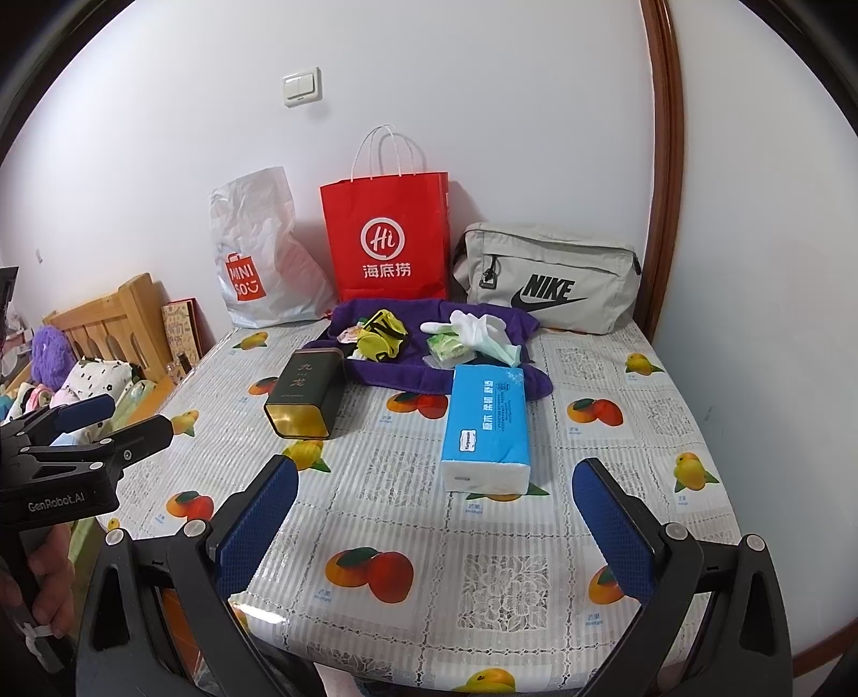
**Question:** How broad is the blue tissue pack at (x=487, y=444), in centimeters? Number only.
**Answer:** 8.4

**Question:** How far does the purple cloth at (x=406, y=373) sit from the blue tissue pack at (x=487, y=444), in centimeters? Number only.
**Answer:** 18.3

